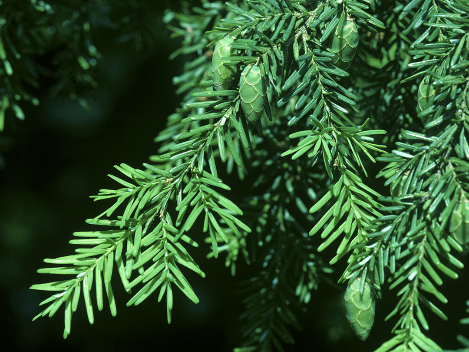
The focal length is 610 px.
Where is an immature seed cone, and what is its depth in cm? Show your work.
Position in the image: (360, 308)
Opposite edges: (357, 278), (363, 340)
Apparent size = sqrt((363 - 357)**2 + (340 - 278)**2) = 62 px
True size ~ 1.9 cm
Distance = focal length * true size / apparent size = 610 * 1.9 / 62 = 18.7 cm
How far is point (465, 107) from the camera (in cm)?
18.2
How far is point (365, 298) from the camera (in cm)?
18.5
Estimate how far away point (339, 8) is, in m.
0.195
